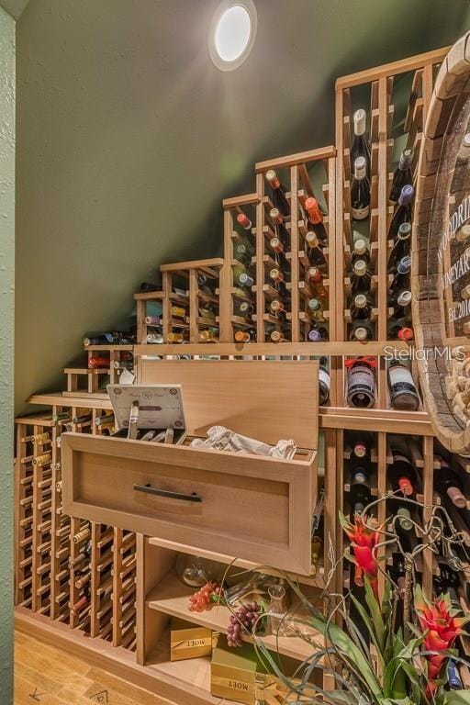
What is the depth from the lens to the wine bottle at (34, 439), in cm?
143.3
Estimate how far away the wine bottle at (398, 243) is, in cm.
90.5
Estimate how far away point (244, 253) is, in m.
1.245
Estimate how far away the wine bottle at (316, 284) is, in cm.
102.0
